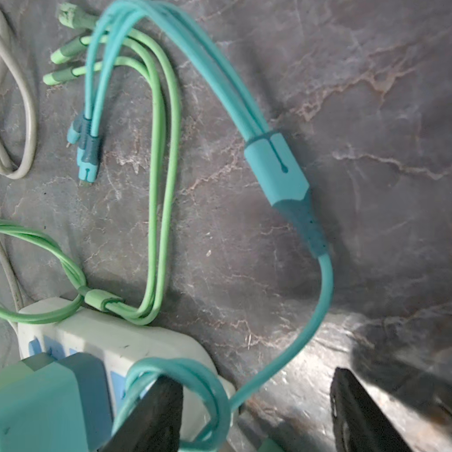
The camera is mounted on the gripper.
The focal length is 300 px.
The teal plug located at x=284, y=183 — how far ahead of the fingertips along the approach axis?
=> 1.2 inches forward.
